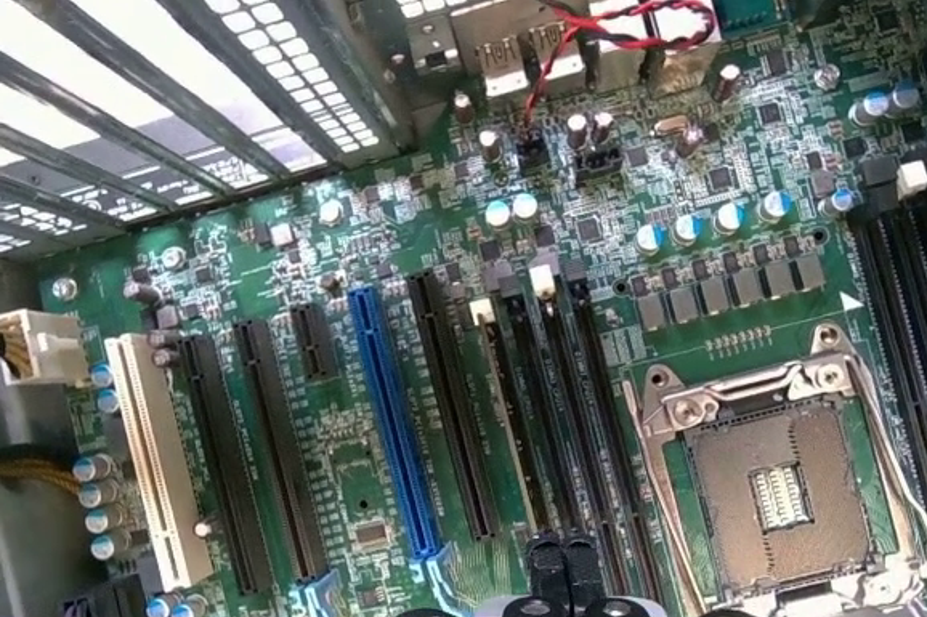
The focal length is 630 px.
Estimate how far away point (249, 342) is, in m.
0.209
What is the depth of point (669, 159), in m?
0.208
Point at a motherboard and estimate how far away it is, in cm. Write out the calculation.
Pixel: (607, 322)
Opposite edges: (75, 417), (901, 352)
Span in pixels = √((901 − 75)² + (417 − 352)²) = 829 px
Actual span ≈ 28.0 cm
Depth = focal length × actual span / span in pixels = 630 × 28.0 / 829 = 21.3 cm
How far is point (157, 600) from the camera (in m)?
0.211
